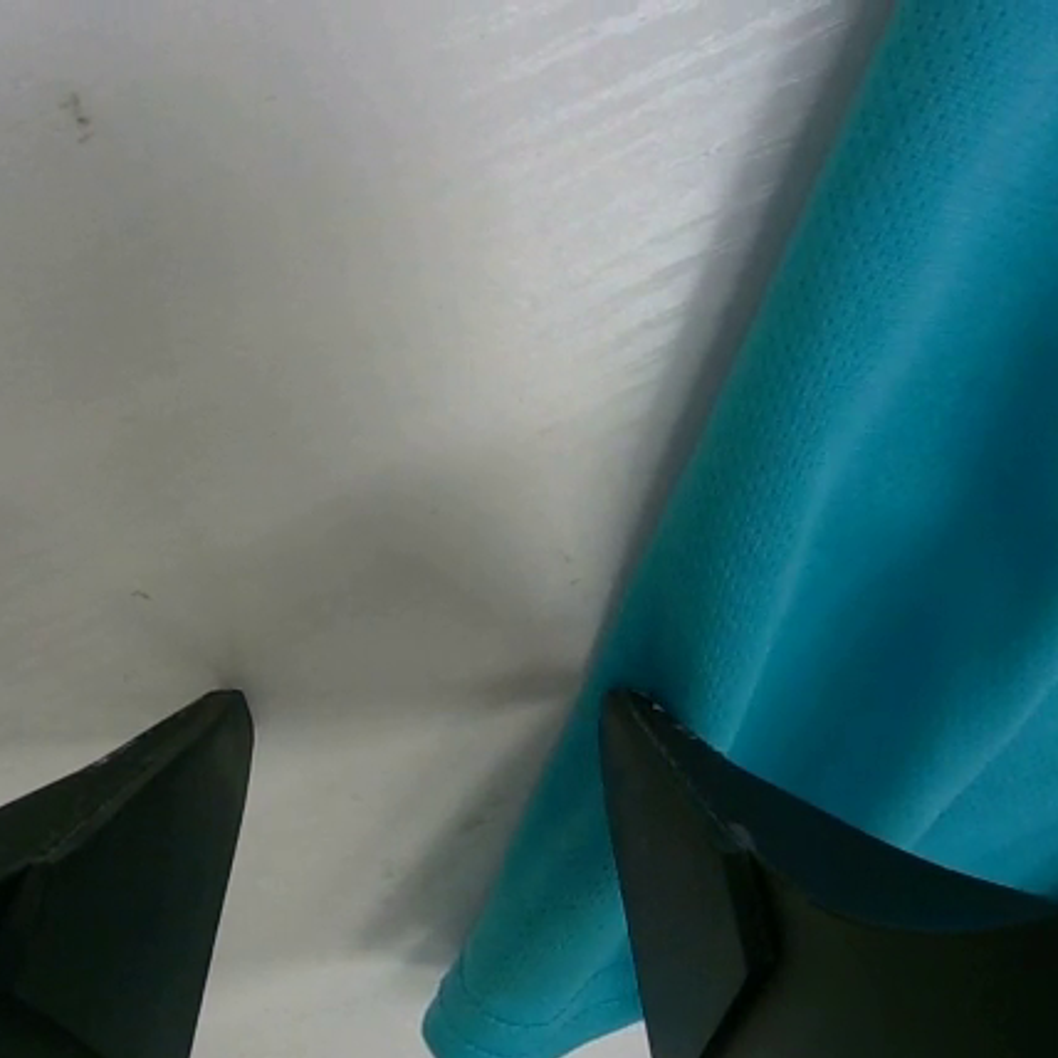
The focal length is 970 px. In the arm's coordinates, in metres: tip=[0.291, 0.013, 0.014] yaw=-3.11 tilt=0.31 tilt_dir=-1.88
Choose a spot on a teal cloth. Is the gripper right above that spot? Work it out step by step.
Teal cloth: at (945, 587)
Going straight down, the gripper lands at: (417, 690)
Gap right in the image ≈ 0.081 m
Gap up in the image ≈ 0.017 m
Image right, in the arm's axes = (cos(yaw), sin(yaw)) = (cos(-3.11), sin(-3.11)) = (-1.000, -0.032)
Image up, in the arm's axes = (-sin(yaw), cos(yaw)) = (0.032, -1.000)
Move = gap right · image right + gap up · image up = 0.081 · (-1.000, -0.032) + 0.017 · (0.032, -1.000) = (-0.080, -0.020) m
New position = tip + move = (0.291, 0.013) + (-0.080, -0.020) = (0.211, -0.007) m
Length of the move = √((-0.080)² + (-0.020)²) = 0.082 m
Lined up (within 0.02 m)? 0.082 ≥ 0.02, so no
